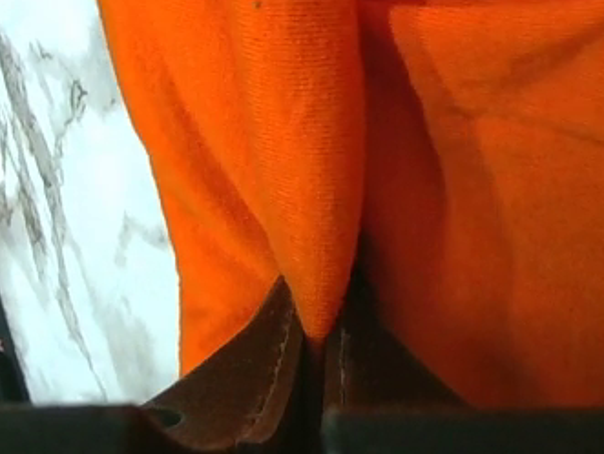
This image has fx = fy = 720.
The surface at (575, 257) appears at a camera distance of 10.5 cm.
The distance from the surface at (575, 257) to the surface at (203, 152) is 7.9 cm.
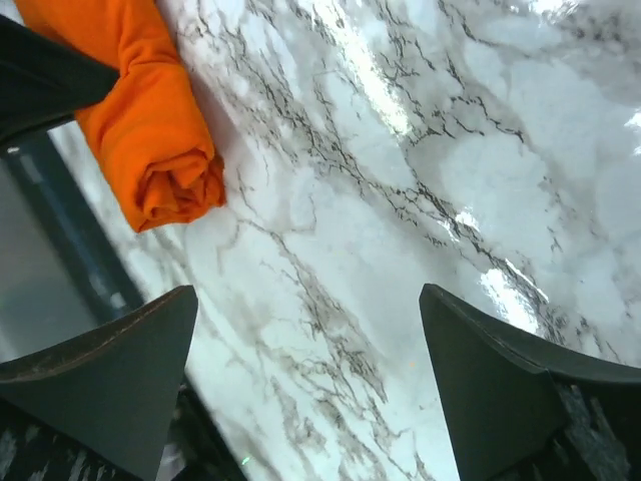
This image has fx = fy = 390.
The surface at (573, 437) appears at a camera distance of 6.0 cm.
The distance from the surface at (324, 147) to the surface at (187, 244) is 15.8 cm.
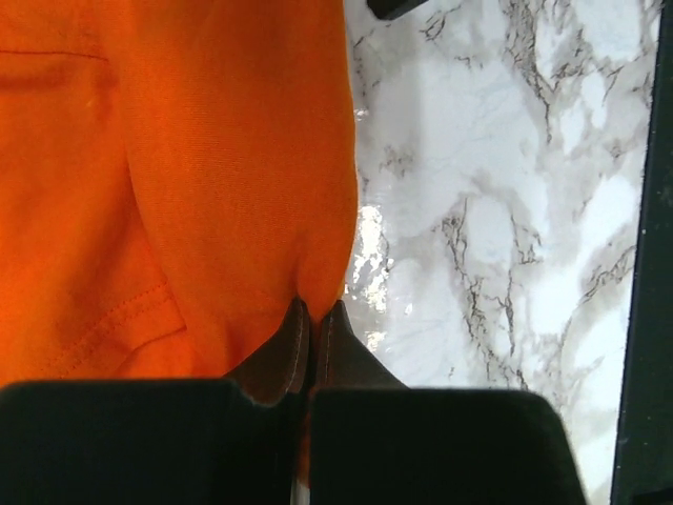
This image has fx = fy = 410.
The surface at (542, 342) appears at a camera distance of 22.6 cm.
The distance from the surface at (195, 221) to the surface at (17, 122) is 7.2 cm.
